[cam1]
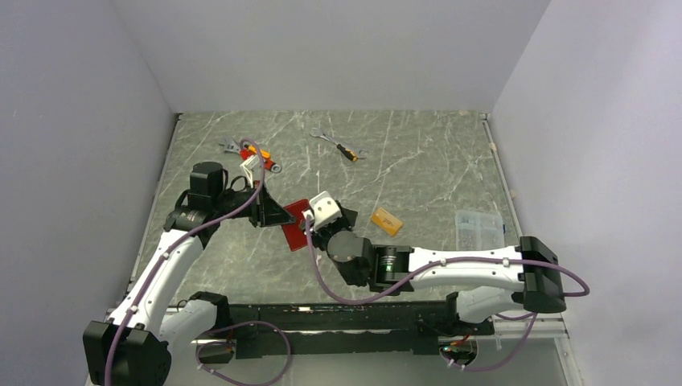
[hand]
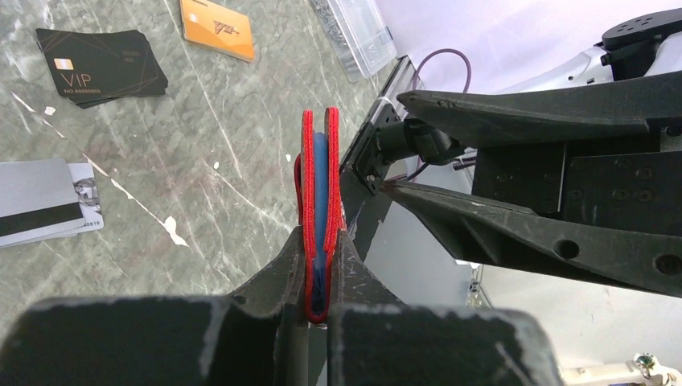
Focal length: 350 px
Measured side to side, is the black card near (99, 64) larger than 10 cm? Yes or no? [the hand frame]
No.
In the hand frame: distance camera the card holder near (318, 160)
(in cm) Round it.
Roughly 12 cm.
